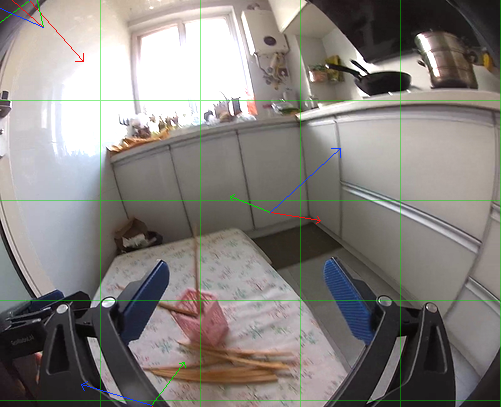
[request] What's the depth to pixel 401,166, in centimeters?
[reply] 47 centimeters
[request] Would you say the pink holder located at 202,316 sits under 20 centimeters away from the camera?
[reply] no
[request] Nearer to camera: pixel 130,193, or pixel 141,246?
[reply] pixel 141,246
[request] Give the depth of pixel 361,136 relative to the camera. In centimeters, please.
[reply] 63 centimeters
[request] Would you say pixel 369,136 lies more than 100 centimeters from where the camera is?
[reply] no
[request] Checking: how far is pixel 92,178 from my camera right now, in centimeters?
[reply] 72 centimeters
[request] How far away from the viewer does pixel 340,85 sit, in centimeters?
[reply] 119 centimeters
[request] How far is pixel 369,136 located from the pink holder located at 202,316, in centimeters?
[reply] 76 centimeters
